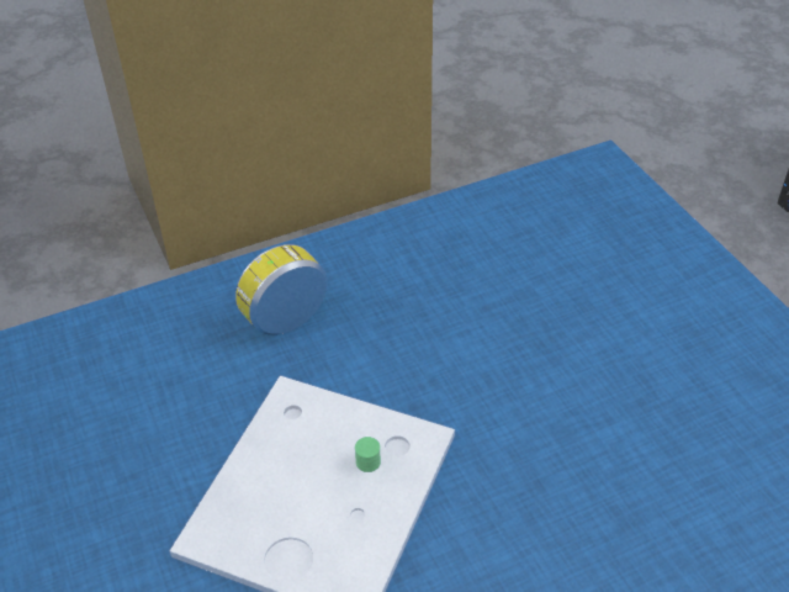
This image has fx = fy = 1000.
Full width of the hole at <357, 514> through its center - 0.5 inches
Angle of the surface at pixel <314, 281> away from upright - 0°
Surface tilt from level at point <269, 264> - 14°
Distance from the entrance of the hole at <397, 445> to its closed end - 0.2 inches
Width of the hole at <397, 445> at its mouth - 0.9 inches
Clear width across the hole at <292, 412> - 0.6 inches
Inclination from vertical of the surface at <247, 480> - 90°
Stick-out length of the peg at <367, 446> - 0.8 inches
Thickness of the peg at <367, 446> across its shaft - 0.8 inches
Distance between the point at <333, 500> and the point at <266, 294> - 8.0 inches
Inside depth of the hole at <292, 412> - 0.2 inches
